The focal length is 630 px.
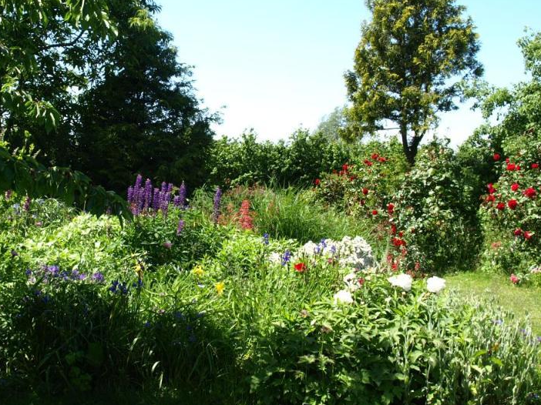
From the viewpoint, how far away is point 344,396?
4.29 m

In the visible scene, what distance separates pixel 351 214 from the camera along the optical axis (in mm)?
12166

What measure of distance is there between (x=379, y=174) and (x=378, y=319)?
822 cm

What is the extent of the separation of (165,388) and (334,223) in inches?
223

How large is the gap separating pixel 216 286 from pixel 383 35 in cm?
1914

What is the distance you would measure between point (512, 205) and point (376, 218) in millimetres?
2558

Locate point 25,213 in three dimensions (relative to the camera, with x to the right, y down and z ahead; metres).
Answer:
(-2.90, 0.14, 7.26)

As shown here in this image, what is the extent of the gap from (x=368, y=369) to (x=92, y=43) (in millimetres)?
16610

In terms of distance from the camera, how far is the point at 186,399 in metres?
4.47

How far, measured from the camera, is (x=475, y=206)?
1216 cm

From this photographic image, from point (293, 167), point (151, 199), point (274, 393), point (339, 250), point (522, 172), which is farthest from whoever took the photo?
point (293, 167)

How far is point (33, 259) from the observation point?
5259 millimetres

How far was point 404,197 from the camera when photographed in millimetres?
11496

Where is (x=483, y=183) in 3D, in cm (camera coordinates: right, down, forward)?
(417, -38, 1309)

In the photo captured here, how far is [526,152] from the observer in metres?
11.0

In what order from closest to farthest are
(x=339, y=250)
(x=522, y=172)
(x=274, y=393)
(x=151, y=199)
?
(x=274, y=393), (x=339, y=250), (x=151, y=199), (x=522, y=172)

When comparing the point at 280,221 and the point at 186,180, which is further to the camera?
the point at 186,180

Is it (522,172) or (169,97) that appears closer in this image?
(522,172)

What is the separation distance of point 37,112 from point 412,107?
19393 mm

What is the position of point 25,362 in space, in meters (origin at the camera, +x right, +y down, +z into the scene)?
(-1.81, 1.18, 4.54)

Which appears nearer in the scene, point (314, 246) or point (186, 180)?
point (314, 246)

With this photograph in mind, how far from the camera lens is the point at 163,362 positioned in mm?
4693

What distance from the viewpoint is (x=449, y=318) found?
15.3ft
